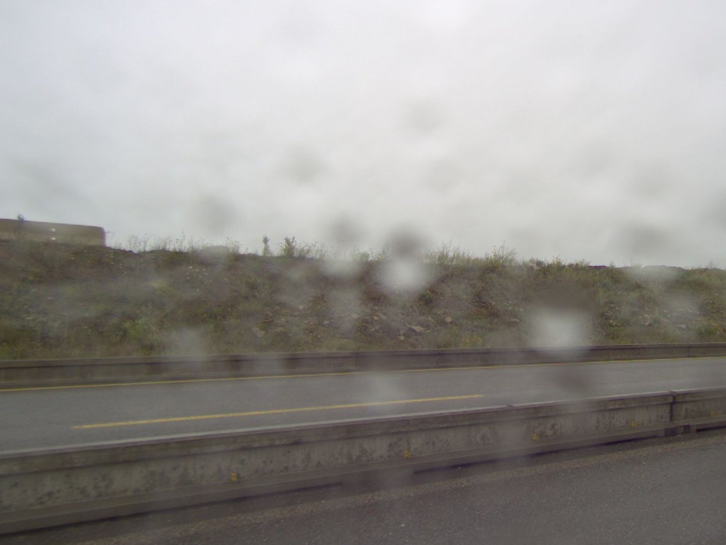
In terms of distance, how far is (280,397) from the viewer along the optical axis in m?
8.87

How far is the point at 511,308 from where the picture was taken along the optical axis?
82.8ft

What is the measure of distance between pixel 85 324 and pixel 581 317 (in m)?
19.9

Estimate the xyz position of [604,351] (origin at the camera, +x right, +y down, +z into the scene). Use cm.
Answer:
(720, 227, 1633)

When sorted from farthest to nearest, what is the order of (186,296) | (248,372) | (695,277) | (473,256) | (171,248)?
(695,277) > (473,256) > (171,248) > (186,296) > (248,372)

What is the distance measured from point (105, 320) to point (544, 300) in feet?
59.5

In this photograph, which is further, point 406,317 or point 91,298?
point 406,317

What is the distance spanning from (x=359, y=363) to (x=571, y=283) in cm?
1802

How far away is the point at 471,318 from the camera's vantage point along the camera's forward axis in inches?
920

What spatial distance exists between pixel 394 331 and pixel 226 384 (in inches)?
457

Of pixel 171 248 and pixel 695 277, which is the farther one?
pixel 695 277

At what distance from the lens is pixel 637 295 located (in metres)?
29.9

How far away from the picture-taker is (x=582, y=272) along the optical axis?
2954 cm

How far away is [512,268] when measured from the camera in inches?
1095

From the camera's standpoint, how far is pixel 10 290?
18.1 metres

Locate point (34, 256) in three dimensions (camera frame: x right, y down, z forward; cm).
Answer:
(-1070, -47, 2023)

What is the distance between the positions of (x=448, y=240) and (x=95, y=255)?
14.8 metres

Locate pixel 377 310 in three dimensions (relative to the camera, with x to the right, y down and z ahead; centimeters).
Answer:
(61, 141, 2218)

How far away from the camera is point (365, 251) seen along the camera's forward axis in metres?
25.5

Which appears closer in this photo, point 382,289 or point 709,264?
point 382,289

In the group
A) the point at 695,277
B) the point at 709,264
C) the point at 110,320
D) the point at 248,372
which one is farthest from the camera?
the point at 709,264

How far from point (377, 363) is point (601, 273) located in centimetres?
2257

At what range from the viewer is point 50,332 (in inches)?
662
